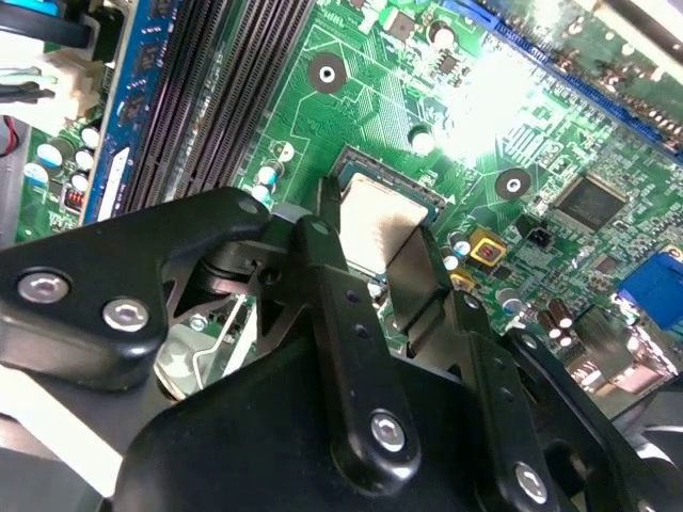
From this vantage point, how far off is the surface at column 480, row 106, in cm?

13.6 centimetres

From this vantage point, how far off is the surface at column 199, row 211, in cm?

9.6 centimetres

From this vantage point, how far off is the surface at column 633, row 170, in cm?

14.6 centimetres

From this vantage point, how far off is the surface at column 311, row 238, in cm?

10.5 centimetres

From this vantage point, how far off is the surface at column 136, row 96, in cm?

11.6 centimetres

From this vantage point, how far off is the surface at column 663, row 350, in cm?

16.5 centimetres

